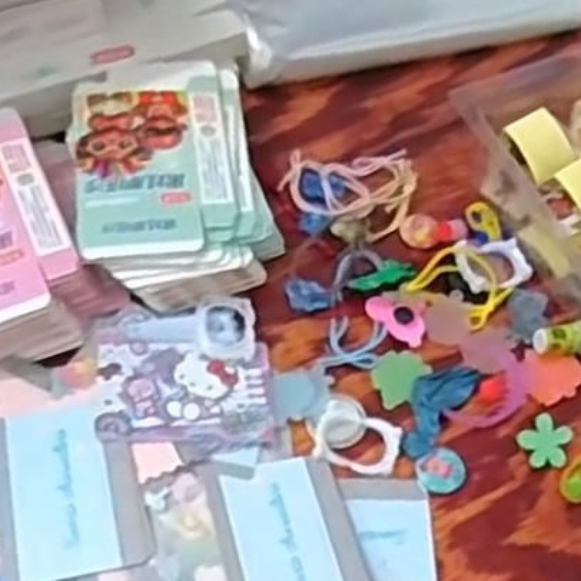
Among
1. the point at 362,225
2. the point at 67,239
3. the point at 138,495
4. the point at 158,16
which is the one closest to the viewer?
the point at 138,495

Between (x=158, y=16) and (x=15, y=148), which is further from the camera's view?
(x=158, y=16)

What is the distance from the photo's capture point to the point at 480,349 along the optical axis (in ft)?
1.680

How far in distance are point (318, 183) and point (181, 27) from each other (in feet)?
0.440

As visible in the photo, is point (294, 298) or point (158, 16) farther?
point (158, 16)

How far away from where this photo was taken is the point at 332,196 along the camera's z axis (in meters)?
0.569

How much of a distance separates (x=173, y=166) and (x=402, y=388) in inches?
6.89

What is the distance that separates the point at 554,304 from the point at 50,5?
34.6 cm

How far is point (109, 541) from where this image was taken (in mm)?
423

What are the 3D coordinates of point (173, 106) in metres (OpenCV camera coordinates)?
(-0.067, -0.105, 0.555)

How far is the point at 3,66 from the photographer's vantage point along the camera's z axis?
56.5 centimetres

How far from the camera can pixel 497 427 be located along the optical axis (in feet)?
1.590

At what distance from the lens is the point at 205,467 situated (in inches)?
17.93

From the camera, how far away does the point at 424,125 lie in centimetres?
61.3

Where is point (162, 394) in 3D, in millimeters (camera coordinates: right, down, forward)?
(-65, 52, 476)

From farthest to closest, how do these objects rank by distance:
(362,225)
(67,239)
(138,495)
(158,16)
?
(158,16) > (362,225) > (67,239) > (138,495)

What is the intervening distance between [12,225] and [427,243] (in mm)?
232

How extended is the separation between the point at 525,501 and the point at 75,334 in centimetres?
24.7

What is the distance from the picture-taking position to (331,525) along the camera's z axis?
1.452 feet

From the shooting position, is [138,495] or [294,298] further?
[294,298]

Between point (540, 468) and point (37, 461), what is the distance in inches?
9.74

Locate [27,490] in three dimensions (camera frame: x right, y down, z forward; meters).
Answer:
(-0.122, 0.092, 0.435)

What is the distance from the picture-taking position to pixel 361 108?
62.2 cm
